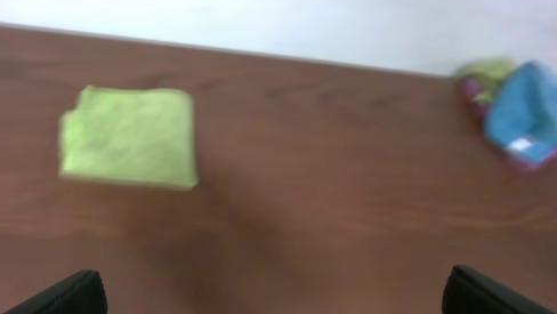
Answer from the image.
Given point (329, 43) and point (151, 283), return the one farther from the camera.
point (329, 43)
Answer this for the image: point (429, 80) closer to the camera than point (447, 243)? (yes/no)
no
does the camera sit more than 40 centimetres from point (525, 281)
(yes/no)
yes
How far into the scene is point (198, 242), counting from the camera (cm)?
43.6
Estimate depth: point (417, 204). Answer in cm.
56.5
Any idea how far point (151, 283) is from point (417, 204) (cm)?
39.1
